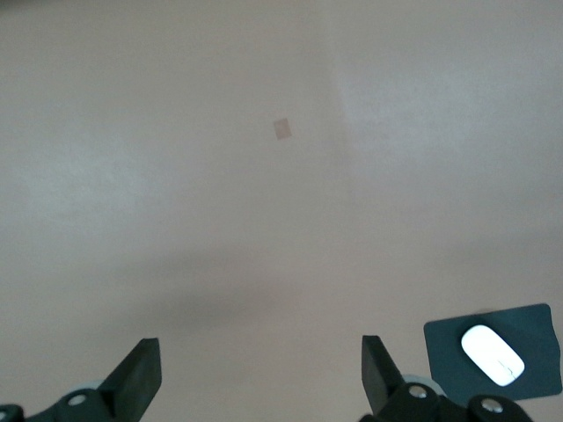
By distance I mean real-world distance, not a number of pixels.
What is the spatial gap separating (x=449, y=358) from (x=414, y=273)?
15.6 centimetres

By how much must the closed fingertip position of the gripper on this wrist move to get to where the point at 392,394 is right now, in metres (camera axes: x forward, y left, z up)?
(-0.053, -0.046, 0.003)

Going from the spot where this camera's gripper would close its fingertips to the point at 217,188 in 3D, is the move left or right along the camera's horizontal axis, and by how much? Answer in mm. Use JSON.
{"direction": "left", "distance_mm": 98}

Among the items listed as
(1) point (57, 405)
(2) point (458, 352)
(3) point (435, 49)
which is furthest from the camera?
(2) point (458, 352)

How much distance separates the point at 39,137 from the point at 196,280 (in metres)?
0.351

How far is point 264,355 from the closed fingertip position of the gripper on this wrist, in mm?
452

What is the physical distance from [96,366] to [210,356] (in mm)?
207

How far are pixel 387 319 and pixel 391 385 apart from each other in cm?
48.3

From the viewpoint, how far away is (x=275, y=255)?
0.561m

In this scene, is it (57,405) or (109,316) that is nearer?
(57,405)

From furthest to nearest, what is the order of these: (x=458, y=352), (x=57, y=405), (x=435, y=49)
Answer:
(x=458, y=352)
(x=435, y=49)
(x=57, y=405)

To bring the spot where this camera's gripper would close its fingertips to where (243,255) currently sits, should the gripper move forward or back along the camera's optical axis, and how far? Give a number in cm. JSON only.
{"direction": "forward", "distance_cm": 39.9}

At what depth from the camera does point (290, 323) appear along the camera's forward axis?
22.47 inches

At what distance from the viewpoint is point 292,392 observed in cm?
58.2

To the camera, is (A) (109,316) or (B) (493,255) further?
(A) (109,316)

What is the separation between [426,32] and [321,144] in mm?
231

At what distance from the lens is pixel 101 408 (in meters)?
0.099

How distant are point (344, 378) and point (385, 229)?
26.4 cm

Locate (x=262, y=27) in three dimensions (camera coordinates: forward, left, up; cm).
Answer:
(52.6, 3.4, 29.1)

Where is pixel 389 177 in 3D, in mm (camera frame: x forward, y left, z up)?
(540, -167, 60)

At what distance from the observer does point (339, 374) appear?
57.5cm

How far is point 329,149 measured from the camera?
1.774ft

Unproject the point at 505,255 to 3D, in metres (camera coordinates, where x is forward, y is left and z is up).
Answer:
(0.543, -0.355, -0.065)

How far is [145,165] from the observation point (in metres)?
0.556

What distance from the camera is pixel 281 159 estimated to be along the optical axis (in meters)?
0.546

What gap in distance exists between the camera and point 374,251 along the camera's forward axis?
21.77 inches

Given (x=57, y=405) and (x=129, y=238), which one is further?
(x=129, y=238)
